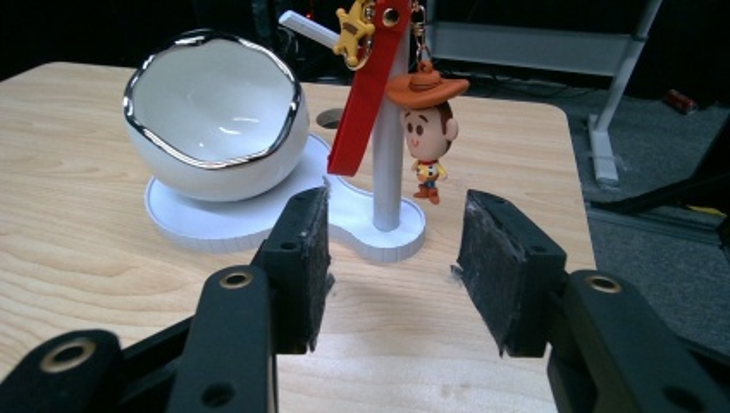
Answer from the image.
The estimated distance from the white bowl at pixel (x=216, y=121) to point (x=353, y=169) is 18.3 centimetres.
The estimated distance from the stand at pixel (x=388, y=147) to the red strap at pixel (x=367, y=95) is 4.5 centimetres.
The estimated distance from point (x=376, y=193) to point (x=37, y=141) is 42.5 centimetres.
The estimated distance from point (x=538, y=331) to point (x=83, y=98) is 62.6 centimetres.
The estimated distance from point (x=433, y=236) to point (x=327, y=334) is 10.9 centimetres.
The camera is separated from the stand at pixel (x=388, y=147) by 22.5 centimetres.
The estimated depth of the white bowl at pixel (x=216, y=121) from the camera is 33.2 centimetres.
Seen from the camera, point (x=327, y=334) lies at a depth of 23.0 centimetres.
